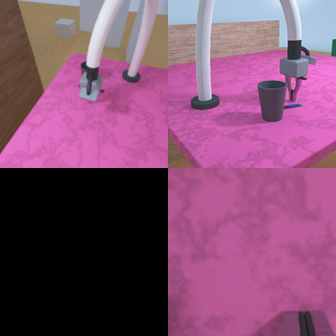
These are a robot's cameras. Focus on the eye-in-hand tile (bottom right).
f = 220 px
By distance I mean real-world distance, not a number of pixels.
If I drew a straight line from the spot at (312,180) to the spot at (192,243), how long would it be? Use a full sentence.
Measured point to point, the spot at (312,180) and the spot at (192,243) are 6.7 centimeters apart.
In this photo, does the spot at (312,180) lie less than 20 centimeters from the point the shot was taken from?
Yes
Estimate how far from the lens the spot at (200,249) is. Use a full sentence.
From where the picture was taken, the spot at (200,249) is about 12.0 centimeters away.
